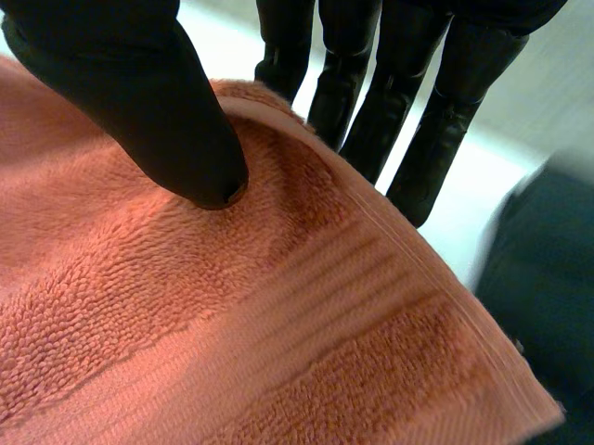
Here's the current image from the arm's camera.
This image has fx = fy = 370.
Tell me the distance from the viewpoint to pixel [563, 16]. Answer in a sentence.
Pixel [563, 16] sits about 43.5 centimetres away.
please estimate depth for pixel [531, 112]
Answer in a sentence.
Its depth is about 49.6 centimetres.
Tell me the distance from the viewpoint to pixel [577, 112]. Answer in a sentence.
I'd say 46.7 centimetres.
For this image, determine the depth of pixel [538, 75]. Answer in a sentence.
The depth is 47.3 centimetres.
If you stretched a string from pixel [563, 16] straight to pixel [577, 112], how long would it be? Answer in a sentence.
I get 11.9 centimetres.
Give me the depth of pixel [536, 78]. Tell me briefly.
Close to 47.5 centimetres.
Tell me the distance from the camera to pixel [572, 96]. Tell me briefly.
Approximately 46.3 centimetres.
